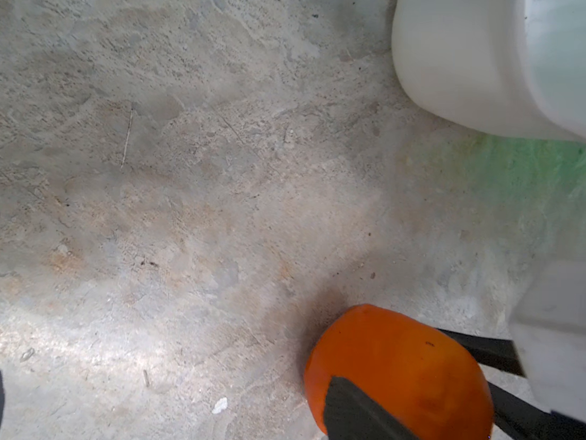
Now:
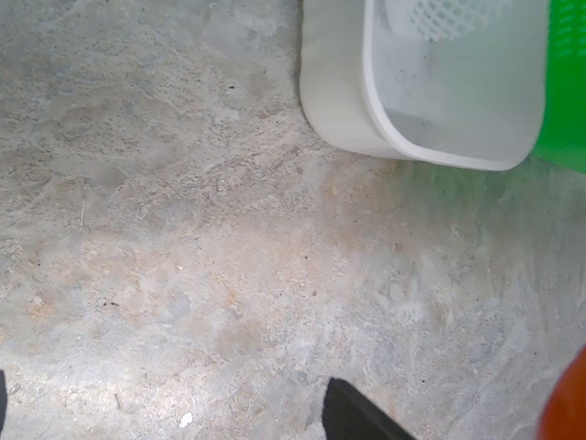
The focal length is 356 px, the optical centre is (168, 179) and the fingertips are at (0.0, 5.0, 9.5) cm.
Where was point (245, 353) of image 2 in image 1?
[292, 336]
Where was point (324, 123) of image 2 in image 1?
[420, 74]
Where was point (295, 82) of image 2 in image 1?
[387, 21]
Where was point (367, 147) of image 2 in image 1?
[469, 109]
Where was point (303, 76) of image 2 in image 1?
[399, 14]
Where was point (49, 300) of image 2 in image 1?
[76, 251]
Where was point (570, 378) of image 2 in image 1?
out of view
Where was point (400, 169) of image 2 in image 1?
[478, 146]
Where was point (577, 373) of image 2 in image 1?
out of view
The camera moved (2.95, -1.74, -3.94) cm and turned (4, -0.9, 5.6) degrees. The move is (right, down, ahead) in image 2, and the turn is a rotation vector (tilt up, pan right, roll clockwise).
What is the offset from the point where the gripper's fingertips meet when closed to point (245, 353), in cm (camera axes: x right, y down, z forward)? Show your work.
In image 1: (292, 336)
Lens distortion: small
Without the rotation = (292, 336) rotated by (-4, 0.9, -5.6) degrees = (319, 354)
Disparity in x = 319 - 245 = 74 px
Pixels from centre = 319 - 168 = 151 px
Depth = (focal length * move right - pixels from centre * move ahead) / disparity = (356 * 2.95 - 151 * (-3.94)) / 74 = (1050.2 - (-594.94)) / 74 = 1645.14 / 74 = 22.2 cm
Right of the camera: about 4.8 cm
Down from the camera: about 10.1 cm
From the fingertips = (right, down, depth) - fingertips = (4.8, 10.1, 22.2) - (0.0, 5.0, 9.5) = (4.8, 5.1, 12.7) cm
Between the fingers? no
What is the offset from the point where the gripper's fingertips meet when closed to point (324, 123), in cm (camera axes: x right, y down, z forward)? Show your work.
In image 1: (420, 74)
Lens distortion: small
Without the rotation = (420, 74) rotated by (-4, 0.9, -5.6) degrees = (413, 76)
Disparity in x = 413 - 324 = 89 px
Pixels from centre = 413 - 168 = 245 px
Depth = (focal length * move right - pixels from centre * move ahead) / disparity = (356 * 2.95 - 245 * (-3.94)) / 89 = (1050.2 - (-965.3)) / 89 = 2015.5 / 89 = 22.6 cm
Right of the camera: about 10.0 cm
Down from the camera: about -3.4 cm
From the fingertips = (right, down, depth) - fingertips = (10.0, -3.4, 22.6) - (0.0, 5.0, 9.5) = (10.0, -8.4, 13.1) cm
Between the fingers? no
